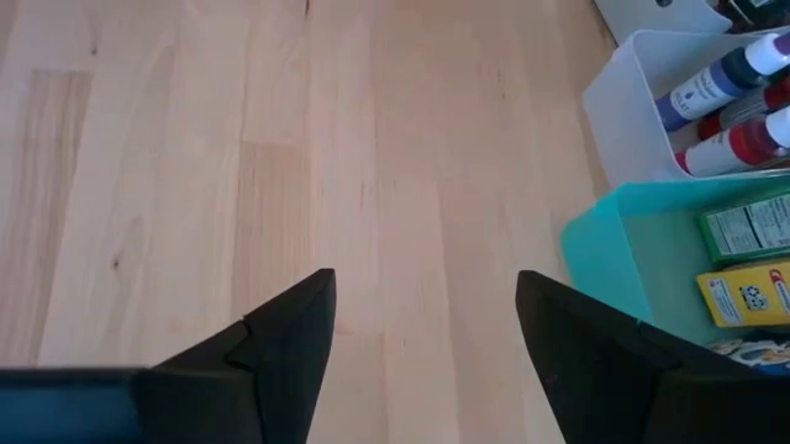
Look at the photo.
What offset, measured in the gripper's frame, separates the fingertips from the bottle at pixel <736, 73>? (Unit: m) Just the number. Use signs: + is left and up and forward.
-0.258, 0.053, 0.237
